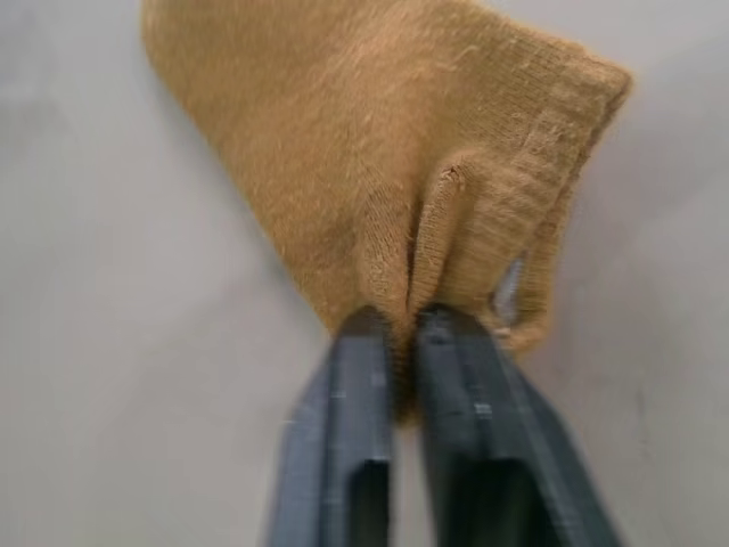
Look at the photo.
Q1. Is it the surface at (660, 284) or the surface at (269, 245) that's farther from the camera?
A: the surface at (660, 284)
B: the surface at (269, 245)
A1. B: the surface at (269, 245)

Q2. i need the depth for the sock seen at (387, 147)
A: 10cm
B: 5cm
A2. A: 10cm

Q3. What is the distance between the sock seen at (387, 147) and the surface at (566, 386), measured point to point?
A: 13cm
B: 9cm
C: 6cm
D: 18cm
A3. C: 6cm

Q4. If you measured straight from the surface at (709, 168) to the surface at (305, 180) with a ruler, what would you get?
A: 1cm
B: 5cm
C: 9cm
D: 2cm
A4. C: 9cm

